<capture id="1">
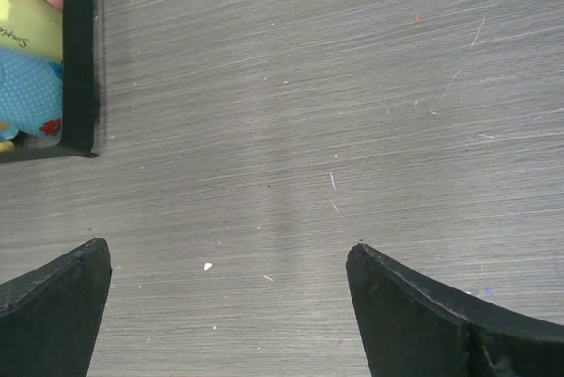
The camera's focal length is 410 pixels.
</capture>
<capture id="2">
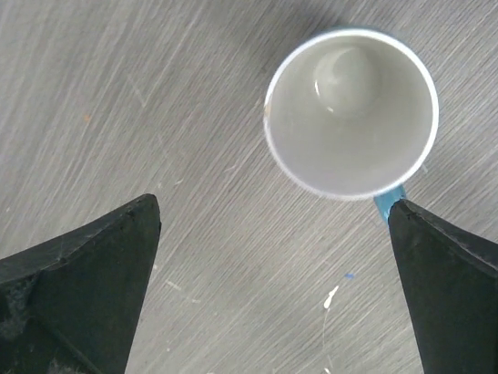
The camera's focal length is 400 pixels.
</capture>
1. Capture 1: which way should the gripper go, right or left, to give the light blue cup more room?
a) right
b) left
a) right
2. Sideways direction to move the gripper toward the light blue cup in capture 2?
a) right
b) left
a) right
